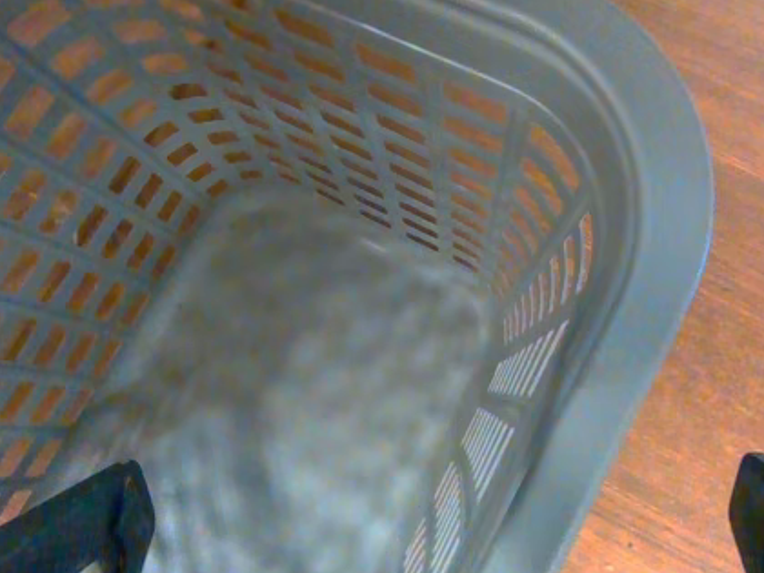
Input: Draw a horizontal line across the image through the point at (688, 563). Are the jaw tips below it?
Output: No.
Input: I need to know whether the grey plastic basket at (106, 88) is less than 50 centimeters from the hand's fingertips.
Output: Yes.
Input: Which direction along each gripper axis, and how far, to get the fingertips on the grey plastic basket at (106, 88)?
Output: Left 17.4 centimeters, then up 2.9 centimeters, then forward 24.2 centimeters.
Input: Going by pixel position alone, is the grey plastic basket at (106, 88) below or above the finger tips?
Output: Above.
